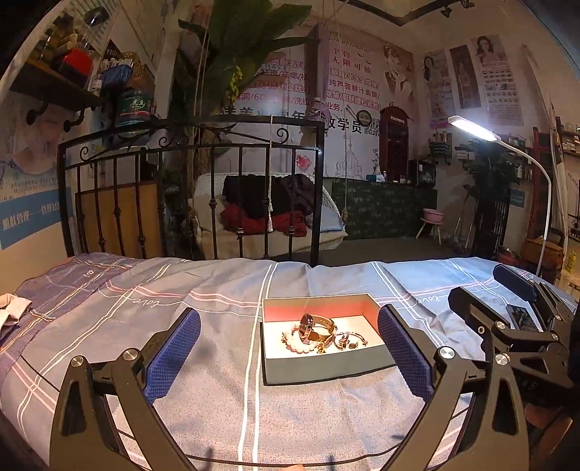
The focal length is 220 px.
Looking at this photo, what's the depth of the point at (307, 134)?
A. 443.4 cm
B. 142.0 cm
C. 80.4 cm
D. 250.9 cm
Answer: D.
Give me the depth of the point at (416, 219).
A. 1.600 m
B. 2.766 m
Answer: B.
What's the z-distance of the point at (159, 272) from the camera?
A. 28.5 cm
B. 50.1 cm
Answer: B.
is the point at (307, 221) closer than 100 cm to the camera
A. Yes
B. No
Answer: B.
